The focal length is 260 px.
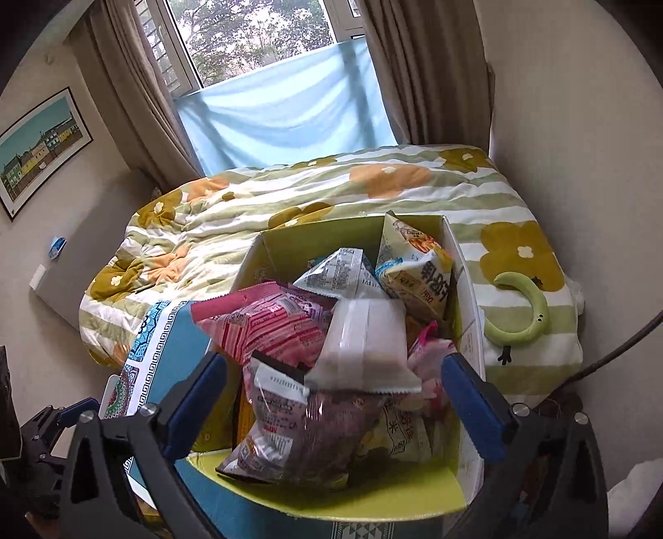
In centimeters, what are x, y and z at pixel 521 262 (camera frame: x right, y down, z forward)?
(48.6, -5.4, 51.9)

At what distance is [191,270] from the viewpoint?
0.888 metres

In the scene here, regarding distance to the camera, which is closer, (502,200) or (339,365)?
(339,365)

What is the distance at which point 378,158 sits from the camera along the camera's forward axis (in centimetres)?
101.3

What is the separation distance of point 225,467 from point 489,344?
50.7cm

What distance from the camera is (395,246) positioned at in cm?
27.1

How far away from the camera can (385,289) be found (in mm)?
253

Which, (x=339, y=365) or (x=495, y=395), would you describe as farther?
(x=339, y=365)

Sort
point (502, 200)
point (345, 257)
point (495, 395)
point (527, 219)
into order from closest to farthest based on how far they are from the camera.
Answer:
point (495, 395)
point (345, 257)
point (527, 219)
point (502, 200)

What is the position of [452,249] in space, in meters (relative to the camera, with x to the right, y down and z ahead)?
(0.132, -0.037, 0.256)

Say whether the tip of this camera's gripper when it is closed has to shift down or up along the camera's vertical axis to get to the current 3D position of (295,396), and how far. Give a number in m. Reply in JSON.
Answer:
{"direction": "down", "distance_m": 0.043}

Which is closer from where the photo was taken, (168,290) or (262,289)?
(262,289)

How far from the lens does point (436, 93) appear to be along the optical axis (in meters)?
0.902

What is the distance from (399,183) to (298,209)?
1.227 feet

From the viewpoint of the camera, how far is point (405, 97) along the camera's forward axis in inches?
36.36

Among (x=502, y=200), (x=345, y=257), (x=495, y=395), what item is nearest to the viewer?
(x=495, y=395)

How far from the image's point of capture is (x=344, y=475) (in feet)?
0.511

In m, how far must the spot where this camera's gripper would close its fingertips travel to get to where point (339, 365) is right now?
0.061

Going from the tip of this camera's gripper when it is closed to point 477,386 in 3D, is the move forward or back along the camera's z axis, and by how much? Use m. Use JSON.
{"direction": "back", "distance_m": 0.046}

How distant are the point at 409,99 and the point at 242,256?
102.4 cm

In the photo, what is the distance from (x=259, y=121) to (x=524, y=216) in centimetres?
141.4

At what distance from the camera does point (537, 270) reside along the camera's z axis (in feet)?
1.608

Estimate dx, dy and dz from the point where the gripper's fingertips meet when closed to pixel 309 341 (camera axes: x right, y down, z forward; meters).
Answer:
(-0.021, 0.015, 0.091)

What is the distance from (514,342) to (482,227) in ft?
1.173

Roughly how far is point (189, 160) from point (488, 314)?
5.550 feet

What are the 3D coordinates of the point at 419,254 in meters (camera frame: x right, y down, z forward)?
(0.088, -0.029, 0.245)

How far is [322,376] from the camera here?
7.27 inches
